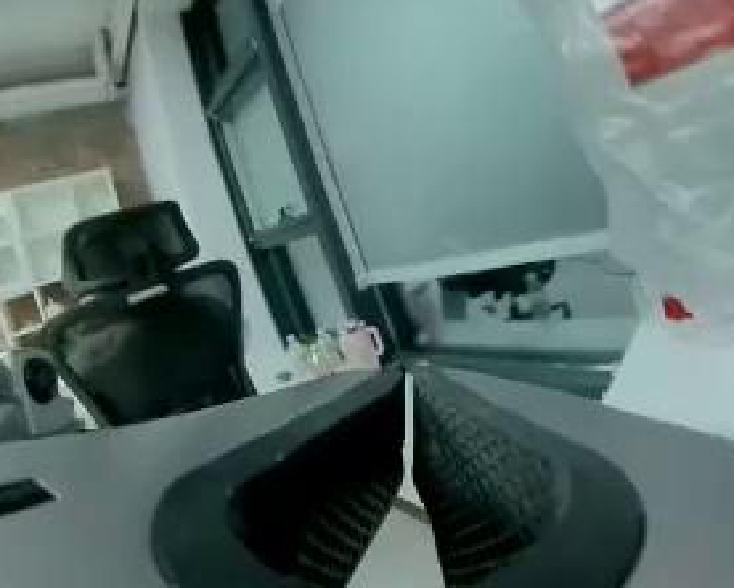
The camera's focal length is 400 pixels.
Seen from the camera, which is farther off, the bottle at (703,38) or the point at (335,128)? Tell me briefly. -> Probably the point at (335,128).
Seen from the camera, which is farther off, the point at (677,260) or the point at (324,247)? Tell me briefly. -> Probably the point at (324,247).
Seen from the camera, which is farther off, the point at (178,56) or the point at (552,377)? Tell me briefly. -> Probably the point at (178,56).
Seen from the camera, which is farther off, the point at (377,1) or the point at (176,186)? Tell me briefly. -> Probably the point at (176,186).
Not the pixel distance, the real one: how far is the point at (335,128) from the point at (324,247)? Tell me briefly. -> Estimated: 48 centimetres.
